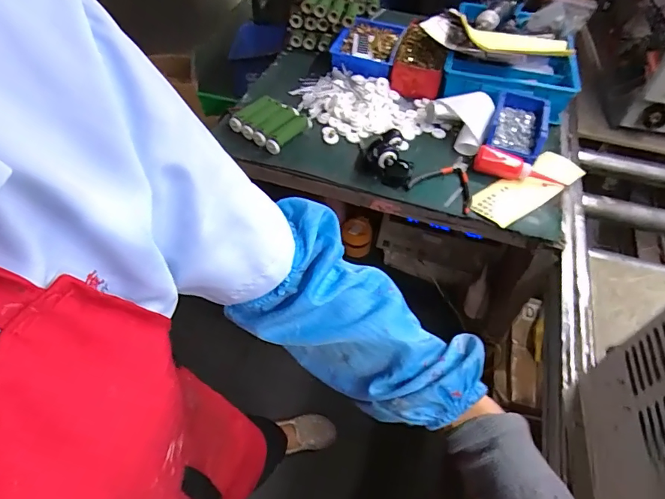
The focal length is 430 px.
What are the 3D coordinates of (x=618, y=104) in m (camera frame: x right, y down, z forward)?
(0.633, -0.319, 0.925)

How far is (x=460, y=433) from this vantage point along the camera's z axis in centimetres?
32.2

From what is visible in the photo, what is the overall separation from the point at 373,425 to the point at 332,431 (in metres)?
0.135

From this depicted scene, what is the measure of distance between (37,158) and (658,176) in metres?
1.118

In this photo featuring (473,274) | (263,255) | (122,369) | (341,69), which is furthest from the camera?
(473,274)

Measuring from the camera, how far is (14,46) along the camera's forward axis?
0.151 m

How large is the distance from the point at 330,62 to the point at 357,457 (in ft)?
3.582

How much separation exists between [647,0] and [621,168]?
61.5 cm

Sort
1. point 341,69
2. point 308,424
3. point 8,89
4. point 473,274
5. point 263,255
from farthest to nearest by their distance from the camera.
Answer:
point 308,424 → point 473,274 → point 341,69 → point 263,255 → point 8,89

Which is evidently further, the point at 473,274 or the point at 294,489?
the point at 294,489

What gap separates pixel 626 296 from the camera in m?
0.675

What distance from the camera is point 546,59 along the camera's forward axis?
3.194 feet

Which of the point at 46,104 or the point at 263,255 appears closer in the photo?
the point at 46,104

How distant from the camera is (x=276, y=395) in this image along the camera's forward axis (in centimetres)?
129.8

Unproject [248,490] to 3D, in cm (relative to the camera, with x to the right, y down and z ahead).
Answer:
(-13.2, 37.9, 67.6)

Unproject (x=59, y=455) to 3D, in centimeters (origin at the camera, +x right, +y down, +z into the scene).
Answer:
(-11.5, 8.7, 18.2)

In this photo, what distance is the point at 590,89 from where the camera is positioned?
103.7 centimetres

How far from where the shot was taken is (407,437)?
1229 mm

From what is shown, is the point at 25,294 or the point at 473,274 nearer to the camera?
the point at 25,294

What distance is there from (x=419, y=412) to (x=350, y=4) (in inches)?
44.25

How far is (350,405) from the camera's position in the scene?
129.1 cm

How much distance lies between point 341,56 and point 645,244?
85.6cm

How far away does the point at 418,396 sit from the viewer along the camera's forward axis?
31.5 centimetres
